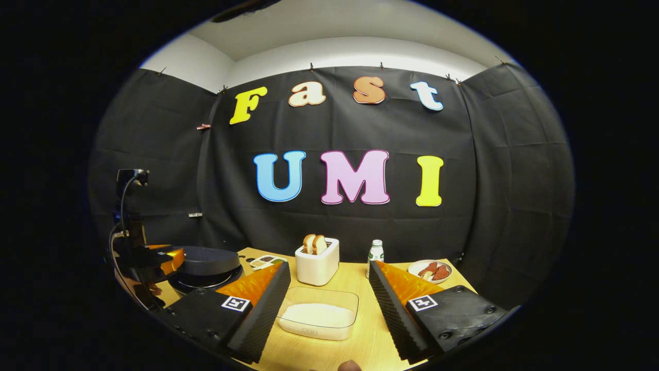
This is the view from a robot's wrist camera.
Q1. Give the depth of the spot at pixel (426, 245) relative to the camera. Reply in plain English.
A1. It's about 770 mm away.

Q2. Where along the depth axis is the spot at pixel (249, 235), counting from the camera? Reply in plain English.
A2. About 860 mm from the camera.

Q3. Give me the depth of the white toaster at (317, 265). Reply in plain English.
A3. The white toaster at (317, 265) sits about 527 mm away.

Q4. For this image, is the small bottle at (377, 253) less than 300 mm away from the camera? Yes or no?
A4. no

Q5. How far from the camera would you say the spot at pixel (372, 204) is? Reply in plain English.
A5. The spot at pixel (372, 204) sits about 824 mm away.

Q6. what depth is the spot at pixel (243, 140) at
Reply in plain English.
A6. 924 mm, roughly.

